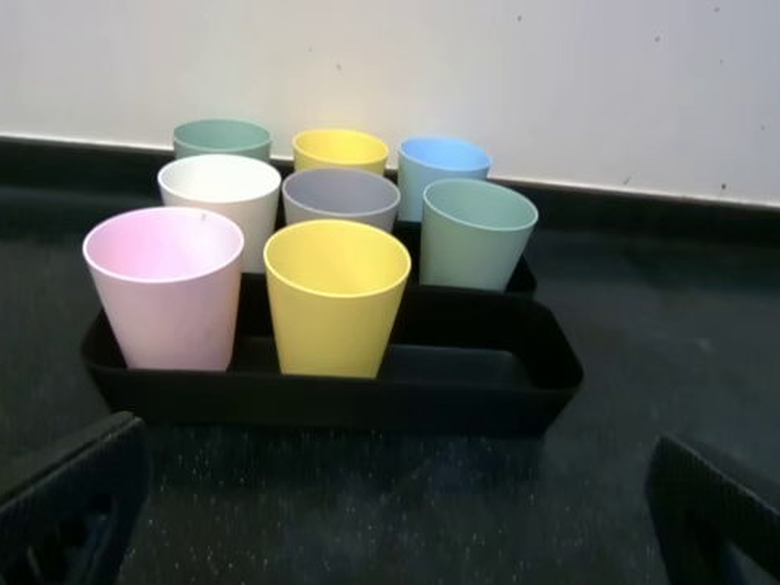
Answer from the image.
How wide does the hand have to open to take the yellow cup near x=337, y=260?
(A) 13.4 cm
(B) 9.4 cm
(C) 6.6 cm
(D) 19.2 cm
(C)
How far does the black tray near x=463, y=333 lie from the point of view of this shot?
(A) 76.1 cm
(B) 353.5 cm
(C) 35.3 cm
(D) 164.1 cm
(C)
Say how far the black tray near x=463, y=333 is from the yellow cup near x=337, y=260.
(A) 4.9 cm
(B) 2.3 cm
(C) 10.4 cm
(C)
